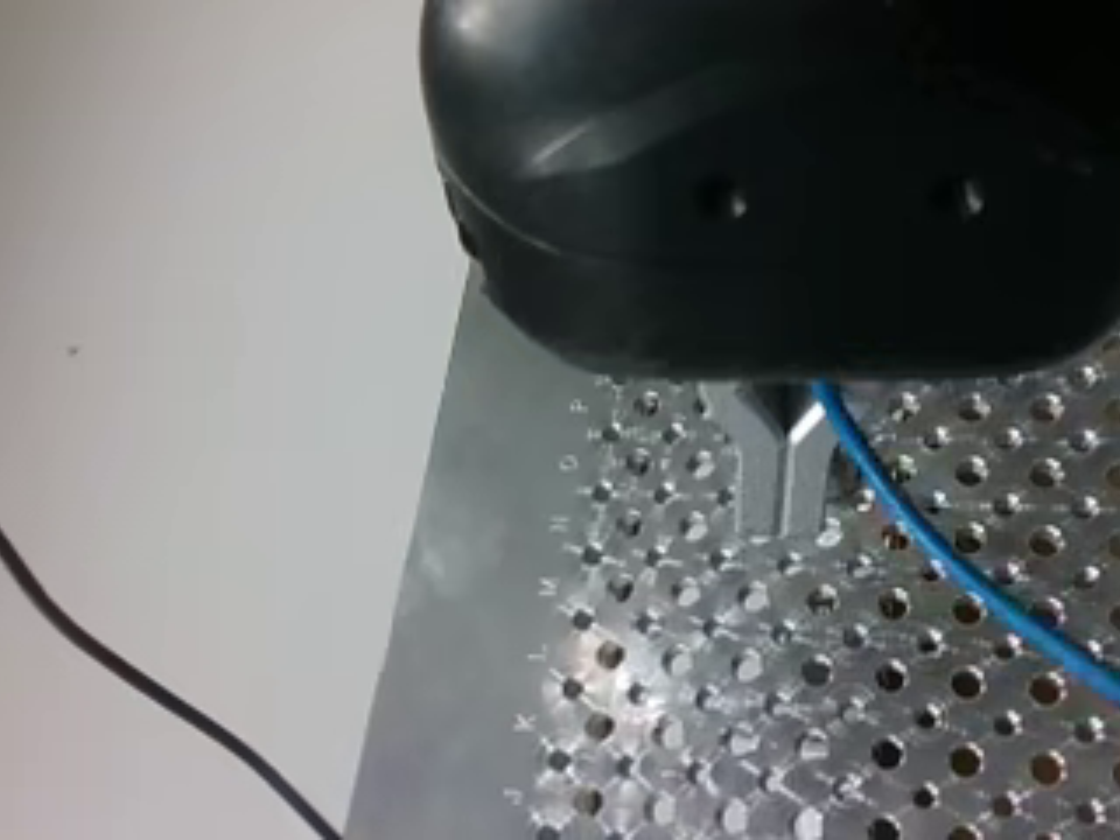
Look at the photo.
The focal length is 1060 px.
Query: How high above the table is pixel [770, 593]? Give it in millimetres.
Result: 0 mm.
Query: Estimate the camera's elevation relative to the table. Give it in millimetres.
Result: 296 mm.
